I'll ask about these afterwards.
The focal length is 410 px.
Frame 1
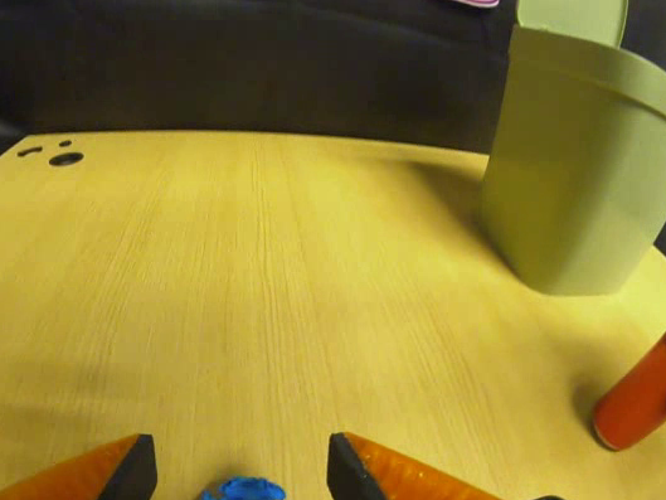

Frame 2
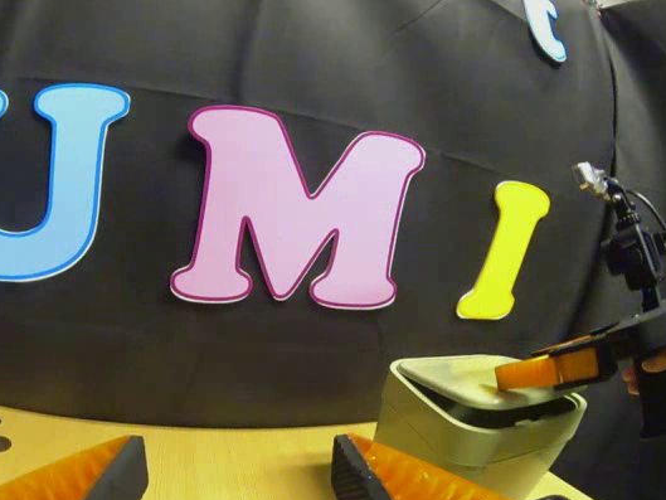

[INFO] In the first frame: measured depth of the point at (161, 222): 379 millimetres.
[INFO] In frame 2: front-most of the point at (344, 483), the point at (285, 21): The point at (344, 483).
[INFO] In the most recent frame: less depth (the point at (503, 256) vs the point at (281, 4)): The point at (281, 4).
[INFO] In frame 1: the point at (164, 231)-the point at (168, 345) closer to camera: The point at (168, 345).
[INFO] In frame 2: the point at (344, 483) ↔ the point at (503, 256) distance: 714 millimetres.
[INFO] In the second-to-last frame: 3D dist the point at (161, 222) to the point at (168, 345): 180 millimetres.
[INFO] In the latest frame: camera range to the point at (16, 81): 379 millimetres.
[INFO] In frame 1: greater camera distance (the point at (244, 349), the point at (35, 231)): The point at (35, 231).
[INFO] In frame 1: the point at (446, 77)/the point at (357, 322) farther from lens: The point at (446, 77).
